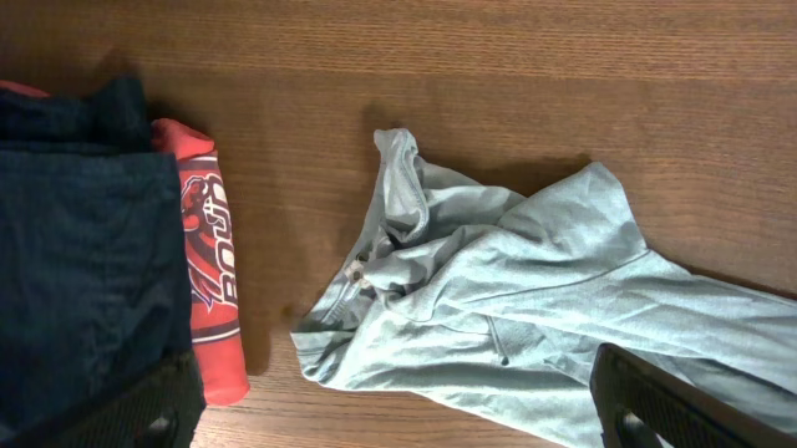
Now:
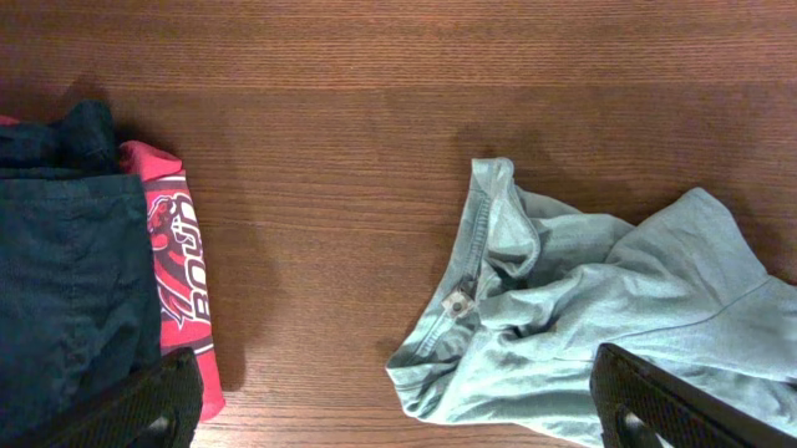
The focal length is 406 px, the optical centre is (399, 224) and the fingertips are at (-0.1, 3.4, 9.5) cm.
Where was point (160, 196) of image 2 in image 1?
[192, 176]
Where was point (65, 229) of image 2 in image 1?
[100, 207]
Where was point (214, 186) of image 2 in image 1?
[246, 167]
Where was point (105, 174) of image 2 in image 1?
[138, 152]
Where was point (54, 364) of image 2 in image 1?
[86, 343]
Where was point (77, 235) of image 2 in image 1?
[112, 214]
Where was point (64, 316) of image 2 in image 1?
[97, 295]
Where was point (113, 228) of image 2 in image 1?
[147, 207]
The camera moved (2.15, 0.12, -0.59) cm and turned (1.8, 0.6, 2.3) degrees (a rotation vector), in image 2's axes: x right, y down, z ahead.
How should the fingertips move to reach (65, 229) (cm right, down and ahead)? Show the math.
Match in image 1: (100, 207)
Lens distortion: small
Corrected for the turn = (100, 207) rotated by (-1.8, -0.6, -2.3) degrees = (93, 232)
Parallax in x = 93 − 65 = 28 px
Pixels from centre = 93 − 399 = -306 px
Depth = (focal length × move right − pixels from centre × move ahead) ÷ parallax = (406 × 2.15 − (-306) × (-0.59)) ÷ 28 = (872.9 − 180.54) ÷ 28 = 692.36 ÷ 28 = 24.7 cm
Right of the camera ≈ -20.7 cm
Down from the camera ≈ 0.3 cm
From the fingertips = (right, down, depth) − fingertips = (-20.7, 0.3, 24.7) − (-0.1, 3.4, 9.5) = (-20.6, -3.1, 15.2) cm
Would closing now pinch that exact spot? no
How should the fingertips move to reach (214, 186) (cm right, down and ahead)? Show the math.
Match in image 1: (246, 167)
Lens distortion: small
Corrected for the turn = (246, 167) rotated by (-1.8, -0.6, -2.3) degrees = (240, 186)
Parallax in x = 240 − 214 = 26 px
Pixels from centre = 240 − 399 = -159 px
Depth = (focal length × move right − pixels from centre × move ahead) ÷ parallax = (406 × 2.15 − (-159) × (-0.59)) ÷ 26 = (872.9 − 93.81) ÷ 26 = 779.09 ÷ 26 = 30.0 cm
Right of the camera ≈ -13.8 cm
Down from the camera ≈ -2.9 cm
From the fingertips = (right, down, depth) − fingertips = (-13.8, -2.9, 30.0) − (-0.1, 3.4, 9.5) = (-13.7, -6.3, 20.5) cm
Would closing now pinch that exact spot? no
